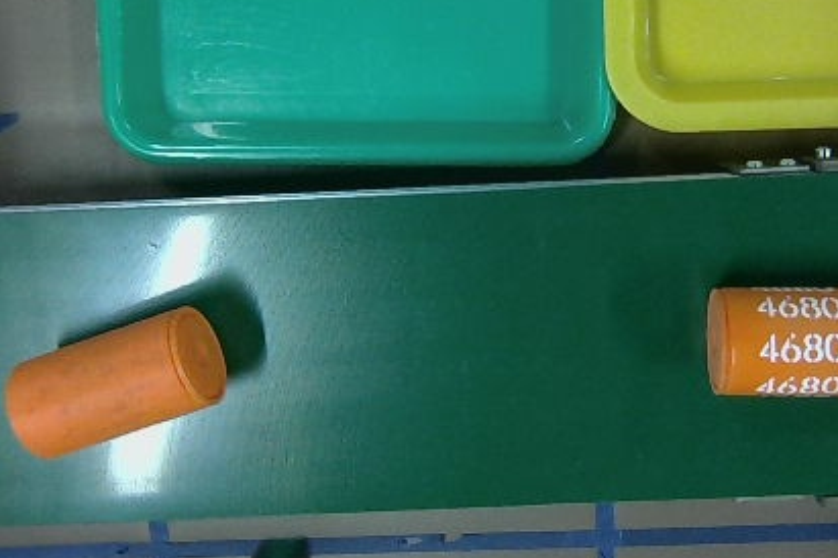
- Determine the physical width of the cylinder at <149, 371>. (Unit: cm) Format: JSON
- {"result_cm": 4.4}
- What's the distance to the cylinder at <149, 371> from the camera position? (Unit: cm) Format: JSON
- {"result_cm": 41.1}
